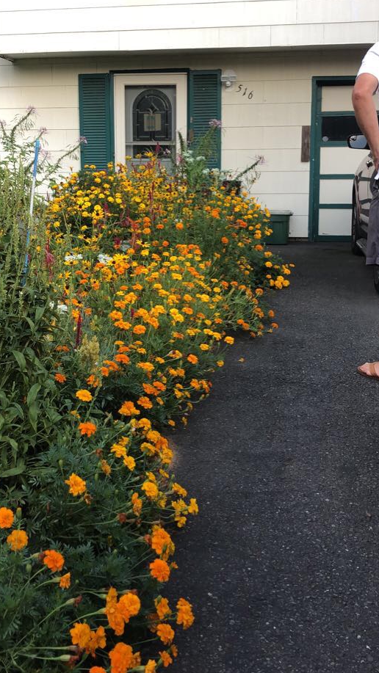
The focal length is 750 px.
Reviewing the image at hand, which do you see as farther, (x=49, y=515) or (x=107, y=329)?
(x=107, y=329)

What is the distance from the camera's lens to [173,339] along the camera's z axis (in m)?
4.01

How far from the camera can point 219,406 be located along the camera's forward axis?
414cm

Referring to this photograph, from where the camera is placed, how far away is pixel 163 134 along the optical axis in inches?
417

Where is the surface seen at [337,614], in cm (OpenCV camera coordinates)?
(45, 84, 232)

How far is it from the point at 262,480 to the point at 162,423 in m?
0.62

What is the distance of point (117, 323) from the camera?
3.47 m

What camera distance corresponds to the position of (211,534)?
280cm

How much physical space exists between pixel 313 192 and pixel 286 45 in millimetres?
2022

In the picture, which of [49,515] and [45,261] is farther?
[45,261]

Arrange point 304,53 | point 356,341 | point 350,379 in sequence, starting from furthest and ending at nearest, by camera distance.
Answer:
point 304,53 → point 356,341 → point 350,379

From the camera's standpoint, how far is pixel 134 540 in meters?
2.30

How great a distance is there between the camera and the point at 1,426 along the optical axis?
8.30ft

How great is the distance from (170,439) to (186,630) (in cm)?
146

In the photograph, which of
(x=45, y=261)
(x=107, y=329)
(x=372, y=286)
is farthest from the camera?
(x=372, y=286)

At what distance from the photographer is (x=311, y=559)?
2623 mm

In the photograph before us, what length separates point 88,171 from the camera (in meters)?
8.36

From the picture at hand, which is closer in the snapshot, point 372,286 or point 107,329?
point 107,329

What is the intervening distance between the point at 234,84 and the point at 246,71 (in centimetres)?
24

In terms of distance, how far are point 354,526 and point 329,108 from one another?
8.31m

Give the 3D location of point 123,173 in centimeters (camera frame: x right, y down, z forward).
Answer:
(-69, -169, 772)

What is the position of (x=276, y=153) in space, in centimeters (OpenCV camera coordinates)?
(120, -253, 1027)

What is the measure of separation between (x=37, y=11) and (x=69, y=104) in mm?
1357
